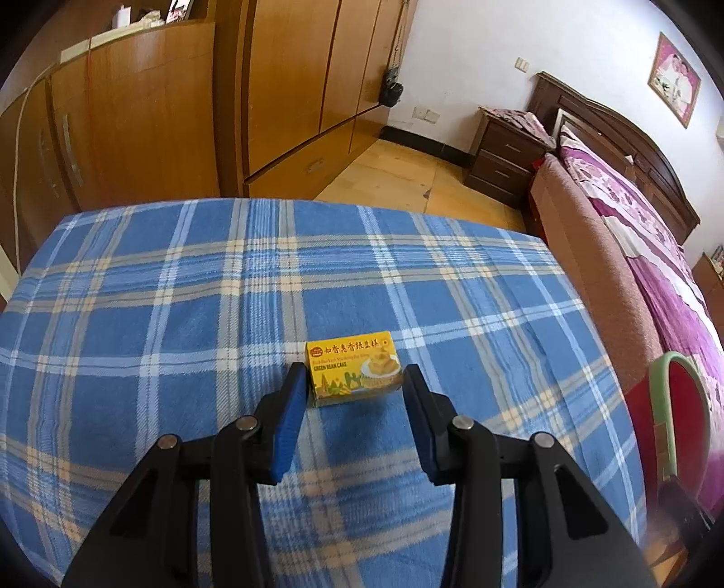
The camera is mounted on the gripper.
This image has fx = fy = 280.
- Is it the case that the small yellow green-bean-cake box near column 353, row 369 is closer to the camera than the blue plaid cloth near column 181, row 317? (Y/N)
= Y
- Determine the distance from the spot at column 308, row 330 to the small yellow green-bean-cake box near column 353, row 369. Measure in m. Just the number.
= 0.045
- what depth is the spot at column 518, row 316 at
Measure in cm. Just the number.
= 18.9
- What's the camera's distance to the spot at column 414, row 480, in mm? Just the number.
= 109
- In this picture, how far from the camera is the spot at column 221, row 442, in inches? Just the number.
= 2.6
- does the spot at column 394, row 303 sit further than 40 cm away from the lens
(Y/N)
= N
